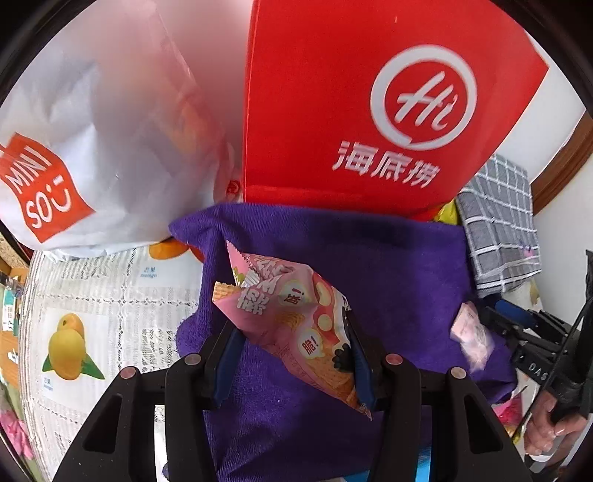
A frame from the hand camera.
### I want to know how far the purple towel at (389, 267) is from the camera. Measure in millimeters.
about 212 millimeters

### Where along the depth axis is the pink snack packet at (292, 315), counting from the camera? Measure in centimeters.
about 9.1 centimeters

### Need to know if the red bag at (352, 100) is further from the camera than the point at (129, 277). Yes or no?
no

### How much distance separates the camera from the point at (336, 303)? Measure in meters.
about 0.097 meters

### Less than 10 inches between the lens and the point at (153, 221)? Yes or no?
yes

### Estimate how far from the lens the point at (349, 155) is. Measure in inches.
about 5.8 inches

